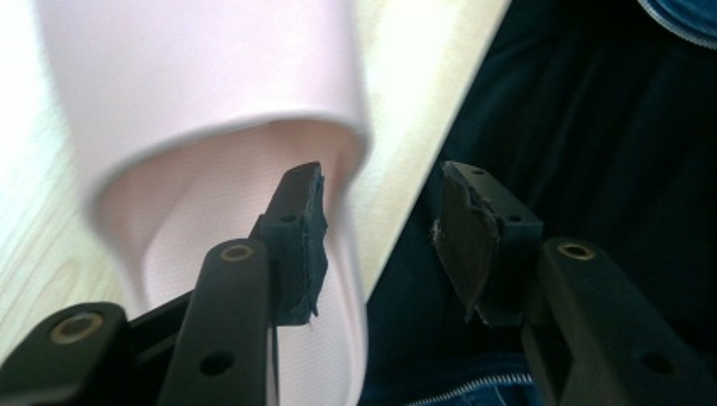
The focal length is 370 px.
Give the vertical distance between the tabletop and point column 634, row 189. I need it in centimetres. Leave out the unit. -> 2.3
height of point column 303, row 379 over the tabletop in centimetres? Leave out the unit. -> 0.0
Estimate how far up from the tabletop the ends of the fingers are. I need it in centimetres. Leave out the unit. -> 6.9
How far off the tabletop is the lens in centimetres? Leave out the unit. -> 17.1
